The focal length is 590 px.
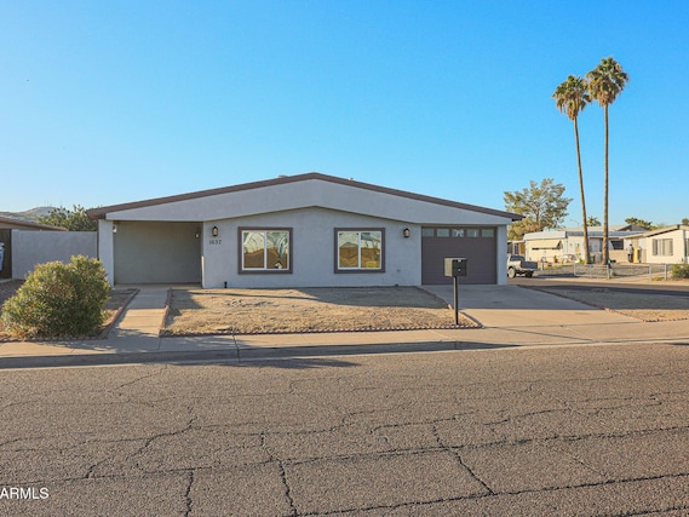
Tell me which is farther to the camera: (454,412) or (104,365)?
(104,365)

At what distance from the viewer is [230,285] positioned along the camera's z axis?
2043 centimetres

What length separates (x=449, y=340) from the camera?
1091 centimetres

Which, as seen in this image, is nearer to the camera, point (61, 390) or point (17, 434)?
point (17, 434)

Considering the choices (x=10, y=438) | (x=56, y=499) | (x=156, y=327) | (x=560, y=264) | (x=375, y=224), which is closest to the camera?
(x=56, y=499)

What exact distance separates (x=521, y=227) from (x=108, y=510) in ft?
260

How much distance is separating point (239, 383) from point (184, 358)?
7.18ft

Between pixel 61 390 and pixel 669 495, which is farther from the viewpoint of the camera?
pixel 61 390

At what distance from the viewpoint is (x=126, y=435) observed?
5.50 m

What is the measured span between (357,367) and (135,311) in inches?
308

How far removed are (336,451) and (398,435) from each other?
719mm

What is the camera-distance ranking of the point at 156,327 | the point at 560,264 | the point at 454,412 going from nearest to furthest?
the point at 454,412, the point at 156,327, the point at 560,264

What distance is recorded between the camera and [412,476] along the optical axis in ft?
14.9

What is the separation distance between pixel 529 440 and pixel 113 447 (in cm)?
370

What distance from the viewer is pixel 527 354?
9.98 metres

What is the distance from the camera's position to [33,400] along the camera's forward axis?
6.75 meters

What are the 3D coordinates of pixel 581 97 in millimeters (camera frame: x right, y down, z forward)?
(17243, -11697, 42940)

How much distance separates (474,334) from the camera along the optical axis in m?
11.8

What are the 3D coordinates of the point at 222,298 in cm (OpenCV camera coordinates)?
(-352, 115, 1710)

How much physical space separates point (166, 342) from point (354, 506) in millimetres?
7374

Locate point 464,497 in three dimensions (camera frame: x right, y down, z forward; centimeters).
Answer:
(84, 167, 415)

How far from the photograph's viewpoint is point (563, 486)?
4336 millimetres

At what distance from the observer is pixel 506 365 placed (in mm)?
8904
